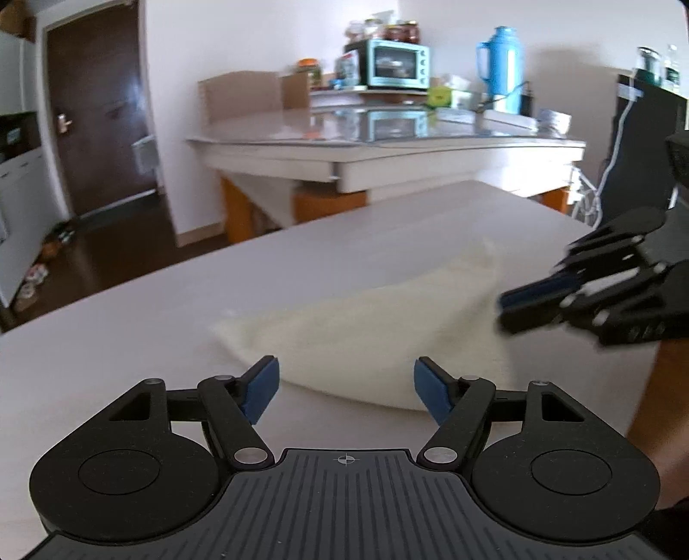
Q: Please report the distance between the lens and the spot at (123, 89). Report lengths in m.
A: Maybe 2.085 metres.
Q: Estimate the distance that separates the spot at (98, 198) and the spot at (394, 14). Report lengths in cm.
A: About 305.4 centimetres apart.
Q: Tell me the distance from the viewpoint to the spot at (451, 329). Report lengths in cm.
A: Close to 22.1 centimetres.
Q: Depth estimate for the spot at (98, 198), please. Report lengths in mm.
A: Roughly 2444 millimetres from the viewpoint.
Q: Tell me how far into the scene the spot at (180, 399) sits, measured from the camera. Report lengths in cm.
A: It's 8.2 centimetres away.
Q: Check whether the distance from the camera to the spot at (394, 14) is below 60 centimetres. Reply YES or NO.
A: NO.
